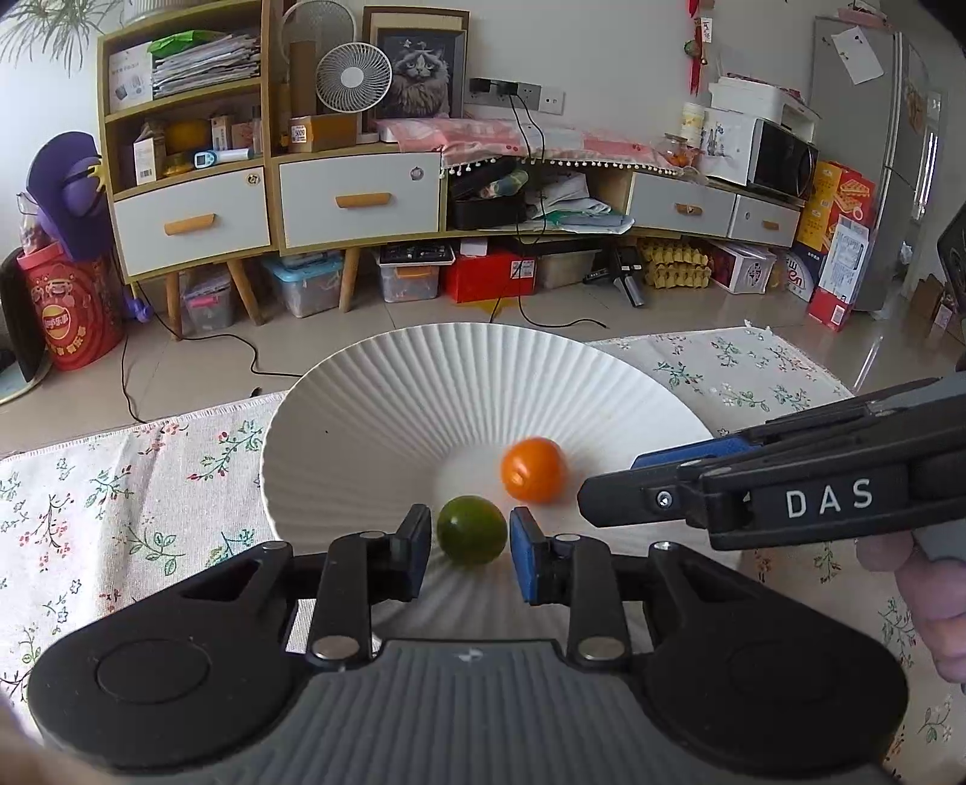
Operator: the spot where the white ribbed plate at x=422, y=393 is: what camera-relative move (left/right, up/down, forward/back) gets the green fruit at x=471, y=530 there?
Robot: 2.5 centimeters left, 5.0 centimeters up, 8.8 centimeters forward
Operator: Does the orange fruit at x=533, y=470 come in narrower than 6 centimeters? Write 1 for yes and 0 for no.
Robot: 1
